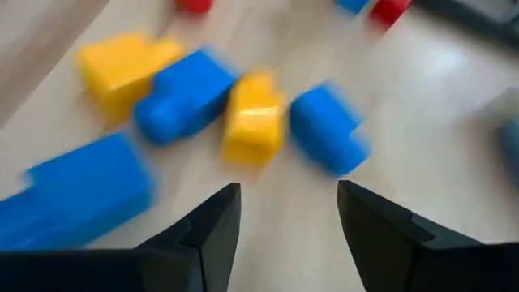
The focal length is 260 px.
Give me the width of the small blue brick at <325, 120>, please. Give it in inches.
2.3 in.
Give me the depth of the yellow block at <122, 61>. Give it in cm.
13.7 cm.
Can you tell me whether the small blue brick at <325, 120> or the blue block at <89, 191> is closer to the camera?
The blue block.
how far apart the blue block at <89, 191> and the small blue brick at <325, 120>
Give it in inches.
5.1 in.
